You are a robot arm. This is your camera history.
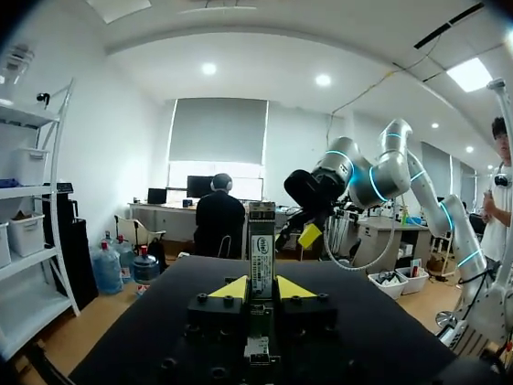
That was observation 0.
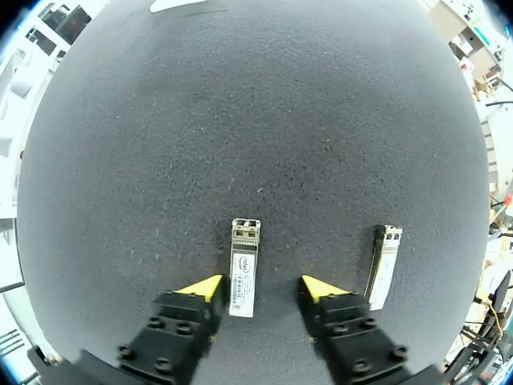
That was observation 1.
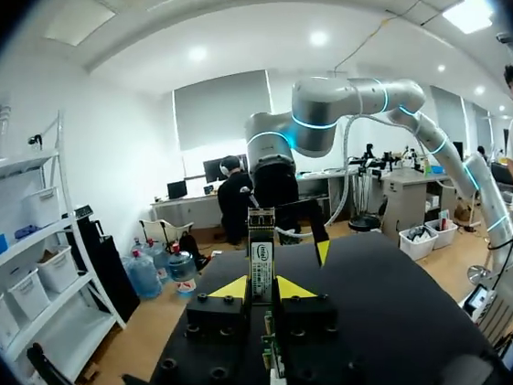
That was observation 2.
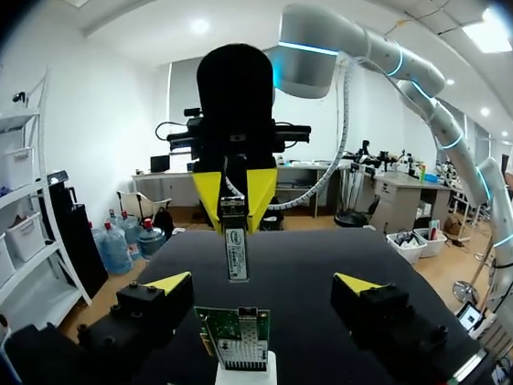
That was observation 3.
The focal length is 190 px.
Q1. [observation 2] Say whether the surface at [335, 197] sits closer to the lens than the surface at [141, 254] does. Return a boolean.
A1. False

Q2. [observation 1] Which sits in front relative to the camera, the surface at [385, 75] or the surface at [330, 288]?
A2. The surface at [330, 288] is nearer the lens.

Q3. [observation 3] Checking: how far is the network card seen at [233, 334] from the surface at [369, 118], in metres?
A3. Straight line: 3.36m.

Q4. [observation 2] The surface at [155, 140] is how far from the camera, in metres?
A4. Approximately 2.87m.

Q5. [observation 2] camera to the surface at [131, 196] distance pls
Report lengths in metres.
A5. Depth: 2.19m.

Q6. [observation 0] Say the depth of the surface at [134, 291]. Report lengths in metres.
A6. It's about 1.38m away.

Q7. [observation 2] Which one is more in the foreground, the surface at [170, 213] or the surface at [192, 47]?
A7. The surface at [192, 47].

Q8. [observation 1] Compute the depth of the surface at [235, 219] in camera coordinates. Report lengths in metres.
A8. Roughly 0.10m from the viewpoint.

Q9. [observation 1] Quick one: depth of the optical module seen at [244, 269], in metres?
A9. 0.09m or so.

